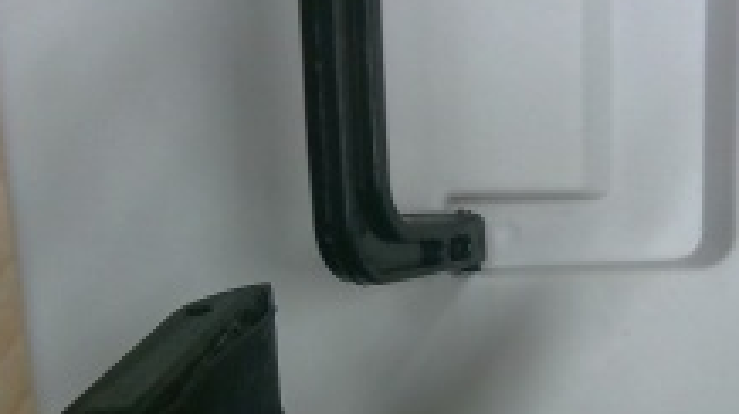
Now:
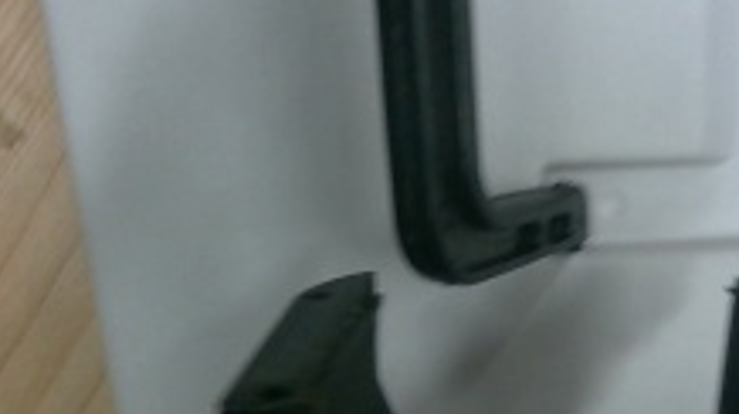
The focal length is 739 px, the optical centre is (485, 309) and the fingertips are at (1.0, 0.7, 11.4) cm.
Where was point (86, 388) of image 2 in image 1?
[4, 410]
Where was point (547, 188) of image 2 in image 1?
[450, 213]
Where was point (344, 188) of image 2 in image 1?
[268, 210]
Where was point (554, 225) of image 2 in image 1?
[455, 244]
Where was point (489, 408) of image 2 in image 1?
out of view
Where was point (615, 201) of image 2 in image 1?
[509, 230]
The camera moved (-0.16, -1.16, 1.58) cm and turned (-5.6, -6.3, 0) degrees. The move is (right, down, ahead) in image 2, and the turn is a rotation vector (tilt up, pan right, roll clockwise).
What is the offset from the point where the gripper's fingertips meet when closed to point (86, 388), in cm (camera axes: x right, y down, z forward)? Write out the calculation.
Match in image 1: (4, 410)
Lens distortion: small
With the camera's turn undone = (4, 410) rotated by (5.6, 6.3, 0) degrees = (116, 333)
Parallax in y = 333 - 388 = -55 px
Pixels from centre = 333 - 309 = 24 px
Depth = (focal length × move down - pixels from centre × move ahead) / parallax = (739 × (-1.16) - 24 × 1.58) / (-55) = (-857.24 - 37.92) / (-55) = -895.16 / (-55) = 16.3 cm
Right of the camera = (x - centre x) × depth / focal length = (86 - 485) × 16.3 / 739 = -8.8 cm
Down from the camera = (y - centre y) × depth / focal length = (388 - 309) × 16.3 / 739 = 1.7 cm
Offset = (right, down, depth) - fingertips = (-8.8, 1.7, 16.3) - (1.0, 0.7, 11.4) = (-9.8, 1.0, 4.9) cm
Between the fingers? no
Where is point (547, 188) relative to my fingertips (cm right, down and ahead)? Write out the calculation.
Match in image 1: (450, 213)
Lens distortion: small
With the camera's turn undone = (450, 213) rotated by (5.6, 6.3, 0) degrees = (532, 138)
Parallax in y = 138 - 188 = -50 px
Pixels from centre = 138 - 309 = -171 px
Depth = (focal length × move down - pixels from centre × move ahead) / parallax = (739 × (-1.16) - (-171) × 1.58) / (-50) = (-857.24 - (-270.18)) / (-50) = -587.06 / (-50) = 11.7 cm
Right of the camera = (x - centre x) × depth / focal length = (547 - 485) × 11.7 / 739 = 1.0 cm
Down from the camera = (y - centre y) × depth / focal length = (188 - 309) × 11.7 / 739 = -1.9 cm
Offset = (right, down, depth) - fingertips = (1.0, -1.9, 11.7) - (1.0, 0.7, 11.4) = (0.0, -2.6, 0.3) cm
Between the fingers? no
